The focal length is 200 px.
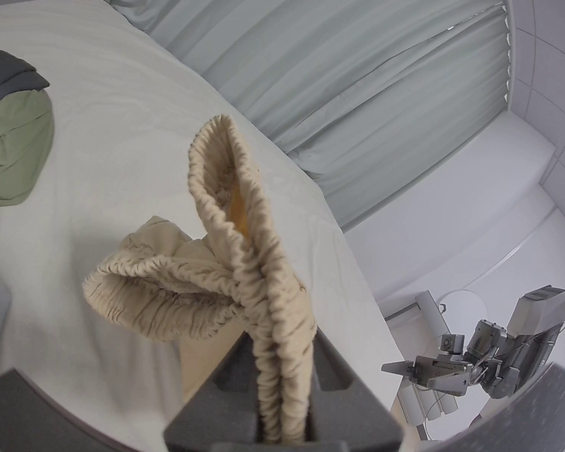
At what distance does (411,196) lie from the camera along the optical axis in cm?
188.5

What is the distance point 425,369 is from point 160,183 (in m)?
0.534

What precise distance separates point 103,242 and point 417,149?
82.56 inches

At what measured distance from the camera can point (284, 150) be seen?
1.311 metres

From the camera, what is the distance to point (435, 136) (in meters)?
1.430

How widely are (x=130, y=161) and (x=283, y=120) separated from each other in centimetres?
111.3

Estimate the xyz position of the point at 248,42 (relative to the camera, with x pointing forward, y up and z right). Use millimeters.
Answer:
(735, 918, -167)

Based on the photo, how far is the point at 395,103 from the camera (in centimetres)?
113.6

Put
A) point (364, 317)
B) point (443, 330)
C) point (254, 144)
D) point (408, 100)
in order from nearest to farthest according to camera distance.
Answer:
point (364, 317)
point (254, 144)
point (408, 100)
point (443, 330)

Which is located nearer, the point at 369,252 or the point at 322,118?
the point at 322,118

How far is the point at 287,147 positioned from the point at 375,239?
144.9cm

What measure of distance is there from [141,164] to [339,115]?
1.233 m

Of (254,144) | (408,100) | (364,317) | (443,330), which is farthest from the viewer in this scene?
(443,330)

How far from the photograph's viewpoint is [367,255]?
211.2 centimetres

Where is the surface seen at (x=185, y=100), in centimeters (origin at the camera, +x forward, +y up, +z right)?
(50.9, 39.7, -30.7)

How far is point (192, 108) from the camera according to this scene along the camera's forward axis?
0.520 meters

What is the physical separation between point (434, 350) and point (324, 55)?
306.0 cm

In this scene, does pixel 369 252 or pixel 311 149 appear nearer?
pixel 311 149

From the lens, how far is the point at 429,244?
1.824 meters

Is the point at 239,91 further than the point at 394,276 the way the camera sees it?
No

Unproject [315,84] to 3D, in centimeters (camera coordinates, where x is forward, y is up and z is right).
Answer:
(99.7, 84.5, 20.1)

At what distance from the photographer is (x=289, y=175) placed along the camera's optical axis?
3.337 ft

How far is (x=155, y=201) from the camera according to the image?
25.2 cm
